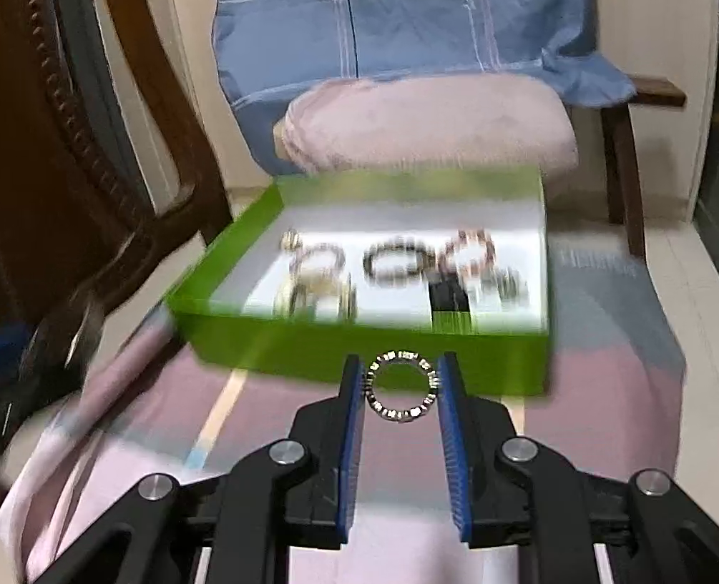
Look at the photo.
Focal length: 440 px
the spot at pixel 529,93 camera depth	54 cm.
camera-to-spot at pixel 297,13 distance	92 cm.
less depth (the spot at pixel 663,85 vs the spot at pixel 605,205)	The spot at pixel 663,85.
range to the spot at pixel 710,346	69 cm.
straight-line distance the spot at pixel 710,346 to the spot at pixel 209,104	154 cm.
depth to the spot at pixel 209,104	129 cm.
